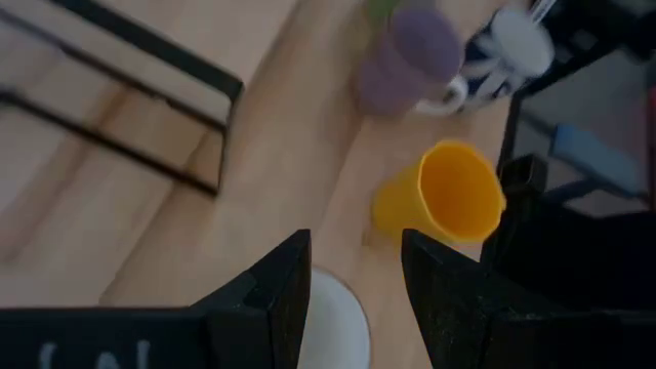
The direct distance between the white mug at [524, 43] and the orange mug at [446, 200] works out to 7.8 inches.
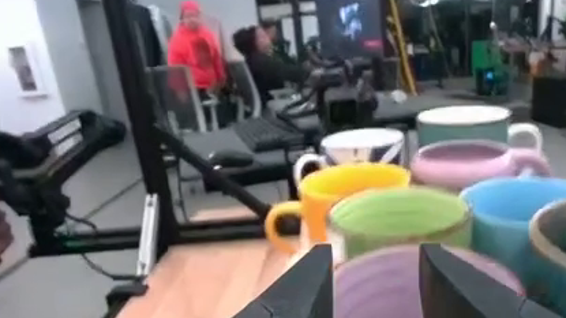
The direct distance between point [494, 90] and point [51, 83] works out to 198.8 inches.
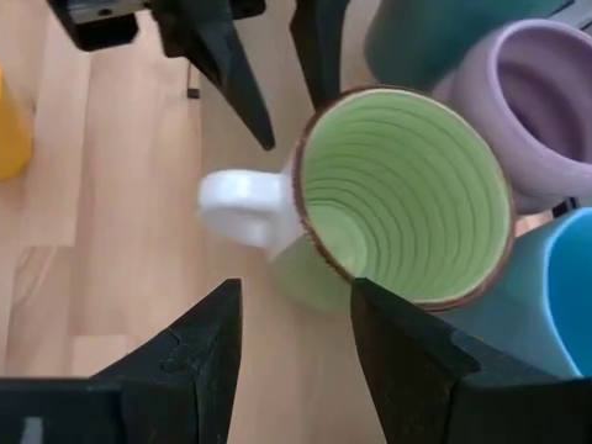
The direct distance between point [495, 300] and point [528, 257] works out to 1.0 inches.
